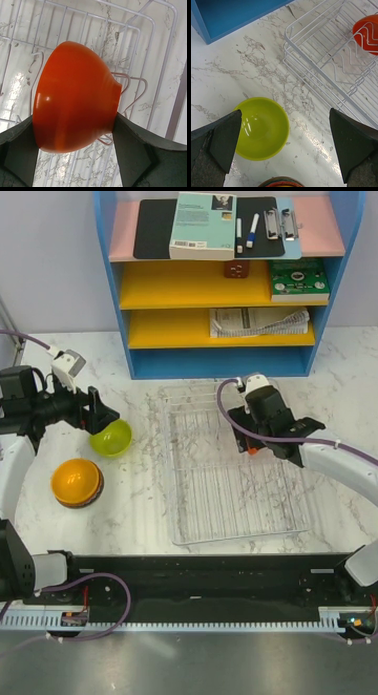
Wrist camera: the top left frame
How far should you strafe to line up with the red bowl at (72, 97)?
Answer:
0.003 m left.
